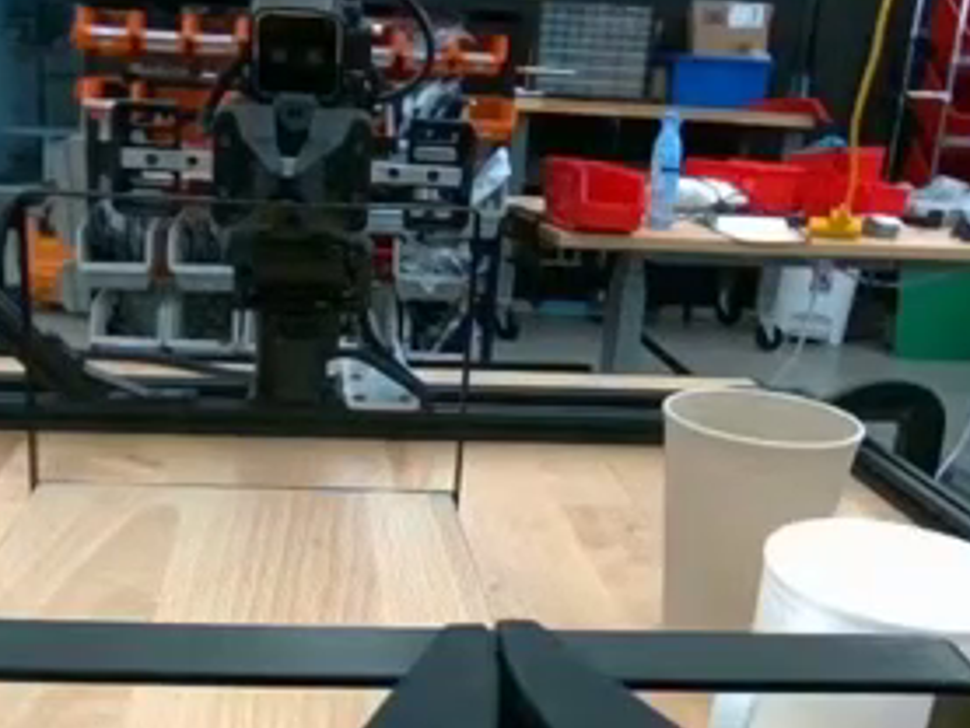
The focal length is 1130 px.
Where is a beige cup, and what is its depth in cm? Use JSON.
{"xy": [726, 516], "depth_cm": 46.4}
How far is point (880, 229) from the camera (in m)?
2.50
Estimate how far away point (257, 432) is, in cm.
74.0
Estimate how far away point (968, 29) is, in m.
4.60
